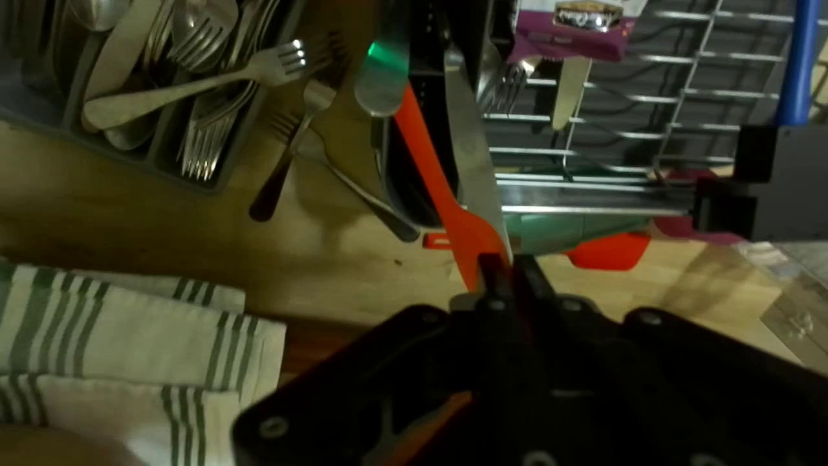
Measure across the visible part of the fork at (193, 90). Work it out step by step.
True span ≈ 19.9 cm
Endpoints: (89, 121), (330, 50)
Span in the image = sqrt((330 - 89)^2 + (121 - 50)^2) = 251 px
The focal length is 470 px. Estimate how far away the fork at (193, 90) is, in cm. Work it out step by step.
Distance from the camera = focal length * true span / span in the image = 470 * 19.9 / 251 = 37.3 cm
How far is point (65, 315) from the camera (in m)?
0.35
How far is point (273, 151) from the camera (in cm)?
44.7
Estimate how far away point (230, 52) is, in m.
0.37
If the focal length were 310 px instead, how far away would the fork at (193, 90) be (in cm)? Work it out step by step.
Distance from the camera = focal length * true span / span in the image = 310 * 19.9 / 251 = 24.6 cm
